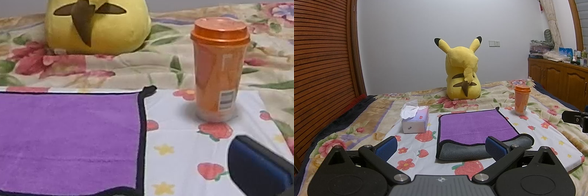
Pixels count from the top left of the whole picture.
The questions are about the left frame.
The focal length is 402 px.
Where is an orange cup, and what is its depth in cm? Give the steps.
Position in the image: (219, 69)
Edge pixels: (194, 69), (242, 69)
Size in pixels = 242 − 194 = 48 px
Actual size ≈ 6.6 cm
Distance from the camera = focal length × actual size / size in pixels = 402 × 6.6 / 48 = 55.3 cm
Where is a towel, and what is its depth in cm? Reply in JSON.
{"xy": [53, 140], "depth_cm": 50.1}
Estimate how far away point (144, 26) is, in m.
0.903
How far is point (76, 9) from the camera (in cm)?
81.7
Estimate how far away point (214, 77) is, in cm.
51.3
